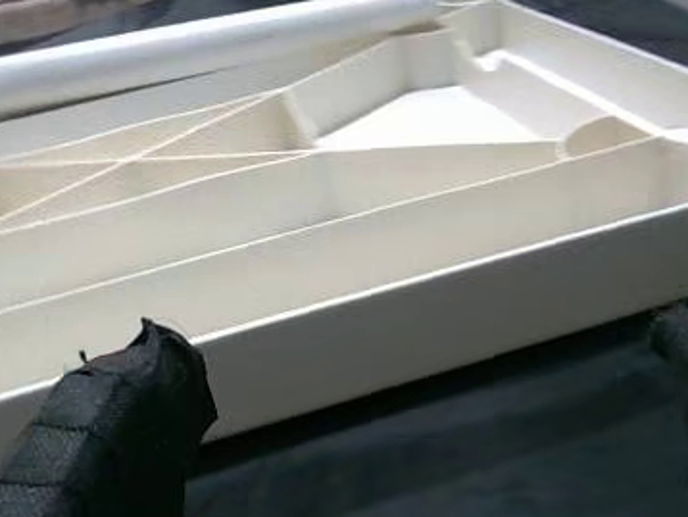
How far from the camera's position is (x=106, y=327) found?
215mm

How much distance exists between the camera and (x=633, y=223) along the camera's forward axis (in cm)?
20.5

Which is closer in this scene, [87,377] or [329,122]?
[87,377]

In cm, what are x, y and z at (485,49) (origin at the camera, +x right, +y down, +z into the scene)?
(7.9, -11.8, 44.2)

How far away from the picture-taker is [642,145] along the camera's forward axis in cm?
25.4

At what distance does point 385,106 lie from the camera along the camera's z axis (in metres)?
0.435

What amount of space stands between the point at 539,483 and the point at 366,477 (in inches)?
1.64

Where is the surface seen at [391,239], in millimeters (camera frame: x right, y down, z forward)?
(14, -6, 237)

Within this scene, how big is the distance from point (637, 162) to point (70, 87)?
301 mm

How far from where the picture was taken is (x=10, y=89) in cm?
42.8

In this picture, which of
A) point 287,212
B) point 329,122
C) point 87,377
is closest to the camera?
point 87,377

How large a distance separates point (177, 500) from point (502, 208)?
17.3 centimetres

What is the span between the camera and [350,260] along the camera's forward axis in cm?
23.5

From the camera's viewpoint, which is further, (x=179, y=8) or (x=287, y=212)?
(x=179, y=8)

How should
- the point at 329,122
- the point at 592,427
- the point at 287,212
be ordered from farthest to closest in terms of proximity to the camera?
1. the point at 329,122
2. the point at 287,212
3. the point at 592,427

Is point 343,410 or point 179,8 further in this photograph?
point 179,8

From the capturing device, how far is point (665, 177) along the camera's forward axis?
0.259m

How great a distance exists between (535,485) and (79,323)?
12.5 centimetres

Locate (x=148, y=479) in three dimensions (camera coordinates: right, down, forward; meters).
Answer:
(-0.020, 0.023, 0.082)

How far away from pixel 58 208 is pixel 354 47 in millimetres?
196

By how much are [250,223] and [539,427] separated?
0.435 feet

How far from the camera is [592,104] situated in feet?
1.045

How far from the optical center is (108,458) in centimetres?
7.4
